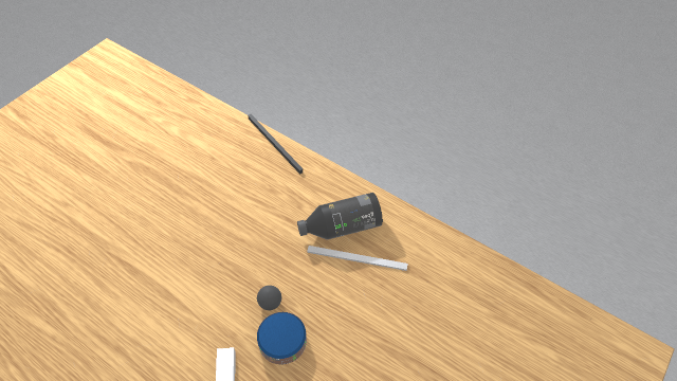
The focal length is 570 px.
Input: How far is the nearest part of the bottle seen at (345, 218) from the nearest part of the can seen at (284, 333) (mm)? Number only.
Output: 160
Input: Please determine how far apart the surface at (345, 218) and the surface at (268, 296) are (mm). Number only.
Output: 209
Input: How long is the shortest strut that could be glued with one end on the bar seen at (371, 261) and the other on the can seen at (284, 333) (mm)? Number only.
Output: 144
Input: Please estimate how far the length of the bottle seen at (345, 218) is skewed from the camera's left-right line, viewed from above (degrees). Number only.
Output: 17
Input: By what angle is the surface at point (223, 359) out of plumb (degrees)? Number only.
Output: 90
